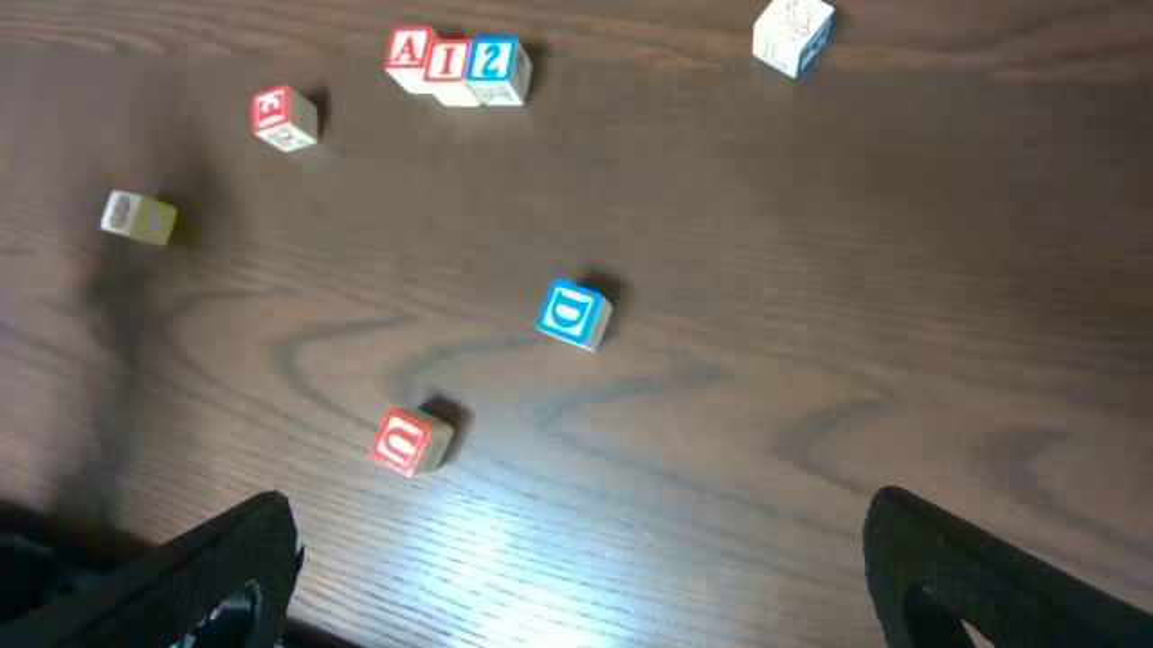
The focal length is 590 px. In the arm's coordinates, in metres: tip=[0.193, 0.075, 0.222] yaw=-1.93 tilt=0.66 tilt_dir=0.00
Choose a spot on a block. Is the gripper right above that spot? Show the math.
Block: pixel (579, 312)
Where the gripper would land: (686, 463)
Error right in the image ≈ -0.053 m
Error up in the image ≈ 0.081 m
Image right, in the arm's axes = (cos(yaw), sin(yaw)) = (cos(-1.93), sin(-1.93)) = (-0.352, -0.936)
Image up, in the arm's axes = (-sin(yaw), cos(yaw)) = (0.936, -0.352)
Move = error right × image right + error up × image up = -0.053 × (-0.352, -0.936) + 0.081 × (0.936, -0.352) = (0.094, 0.021) m
Goal = tip + move = (0.193, 0.075) + (0.094, 0.021) = (0.287, 0.096) m
Length of the move = √(0.094² + 0.021²) = 0.096 m
Lined up (within 0.02 m)? 0.096 ≥ 0.02, so no
